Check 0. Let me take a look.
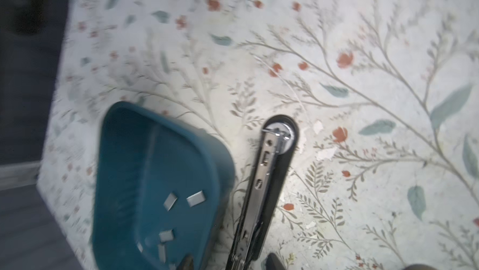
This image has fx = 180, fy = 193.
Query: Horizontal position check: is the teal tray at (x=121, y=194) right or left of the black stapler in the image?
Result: left
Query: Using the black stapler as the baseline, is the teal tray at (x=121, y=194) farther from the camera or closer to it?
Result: farther
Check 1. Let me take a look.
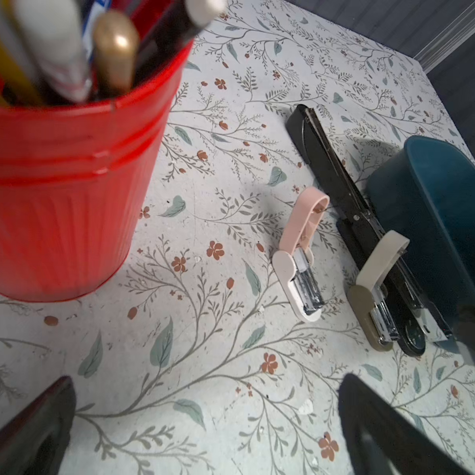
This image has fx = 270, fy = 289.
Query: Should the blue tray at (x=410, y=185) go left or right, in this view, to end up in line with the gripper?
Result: left
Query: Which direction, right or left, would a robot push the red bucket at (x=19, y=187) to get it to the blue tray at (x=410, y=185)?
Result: right
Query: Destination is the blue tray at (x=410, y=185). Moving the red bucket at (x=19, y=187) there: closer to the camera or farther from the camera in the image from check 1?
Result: farther
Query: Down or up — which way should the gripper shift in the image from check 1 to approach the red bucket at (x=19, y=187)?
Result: up
